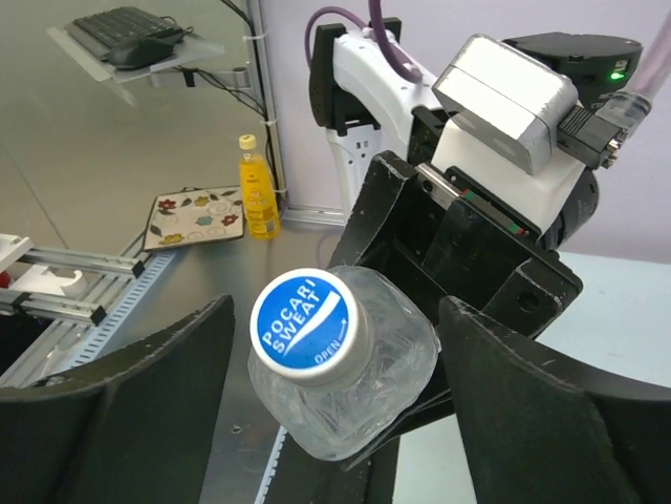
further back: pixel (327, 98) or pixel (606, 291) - pixel (606, 291)
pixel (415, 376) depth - 155 mm
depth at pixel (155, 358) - 87 mm
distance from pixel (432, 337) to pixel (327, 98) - 380 mm
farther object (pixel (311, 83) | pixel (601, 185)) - pixel (601, 185)
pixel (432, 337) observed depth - 169 mm
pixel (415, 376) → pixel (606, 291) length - 735 mm
